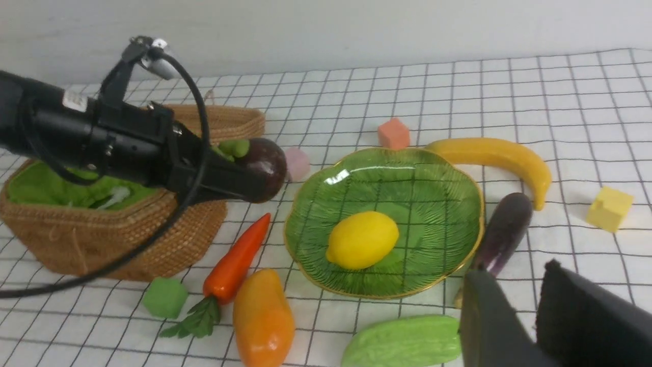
Between point (535, 28) and the dark purple mangosteen at (265, 163), which is nearer the lens? Answer: The dark purple mangosteen at (265, 163) is the nearer one.
Work out how far point (156, 266) is from the camera's viewpoint. Use centimetres. Answer: Looks like 59.7 cm.
Depth to point (146, 347), please. Use centimetres. Answer: It's about 55.2 cm away.
Please tell me the depth of point (280, 40) as seen from the camera. Use centimetres. Answer: It's roughly 92.9 cm from the lens.
Can you tell how far point (144, 223) is from the camera, in centimetres? Answer: 54.5 cm, roughly.
So is point (178, 144) further from the camera than 70 cm, would you say? Answer: No
